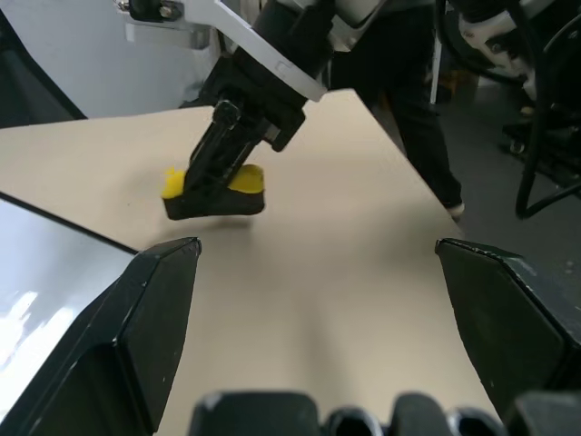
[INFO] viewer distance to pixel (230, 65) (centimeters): 21.4
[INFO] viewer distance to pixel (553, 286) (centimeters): 6.8
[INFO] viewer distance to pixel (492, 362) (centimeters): 7.6
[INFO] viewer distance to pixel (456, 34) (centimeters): 24.2
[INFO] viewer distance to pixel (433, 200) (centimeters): 31.5
